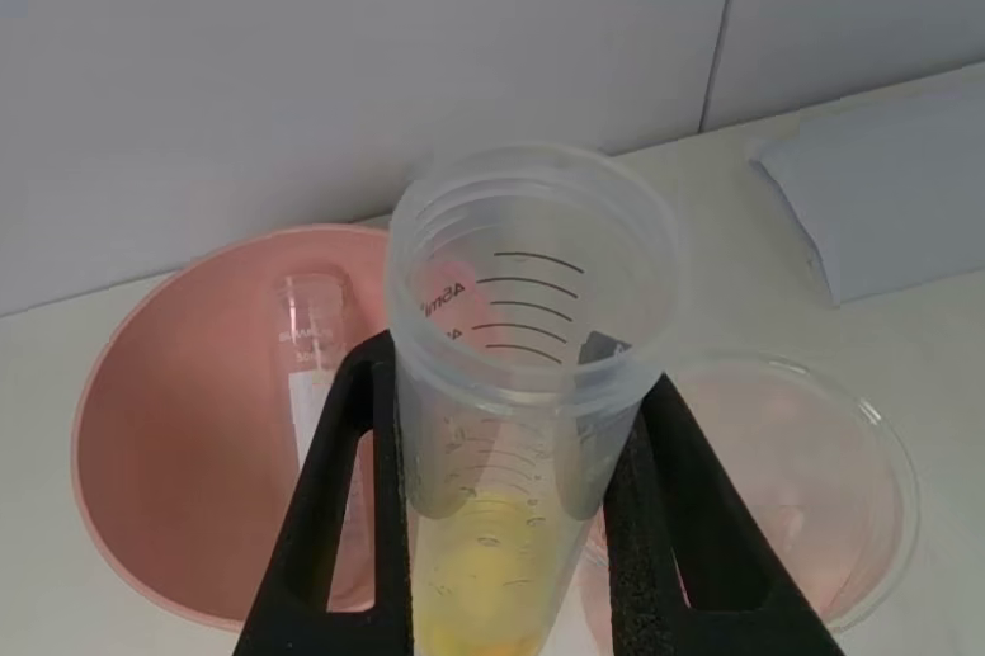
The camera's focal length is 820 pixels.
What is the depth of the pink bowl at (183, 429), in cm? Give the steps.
Physical size ≈ 13.8 cm
Edges: (127, 579), (296, 228)
Size in pixels = √((296 − 127)² + (579 − 228)²) = 390 px
Distance from the camera = focal length × physical size ÷ size in pixels = 820 × 13.8 ÷ 390 = 29.0 cm
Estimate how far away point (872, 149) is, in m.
0.382
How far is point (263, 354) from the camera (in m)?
0.331
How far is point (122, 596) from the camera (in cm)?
32.4
